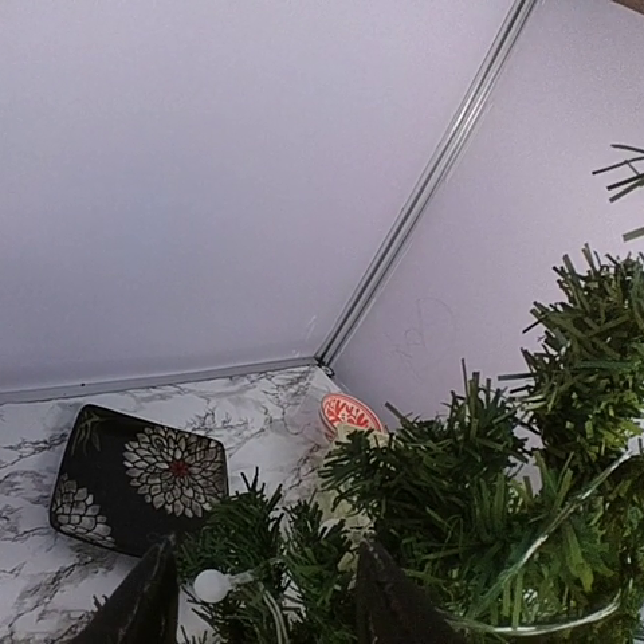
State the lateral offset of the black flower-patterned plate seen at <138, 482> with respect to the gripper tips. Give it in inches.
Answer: Left 5.7 in.
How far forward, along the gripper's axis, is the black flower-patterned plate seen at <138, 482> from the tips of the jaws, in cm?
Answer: 30.9 cm.
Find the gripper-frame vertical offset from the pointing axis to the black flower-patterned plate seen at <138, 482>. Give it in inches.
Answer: Down 10.8 in.
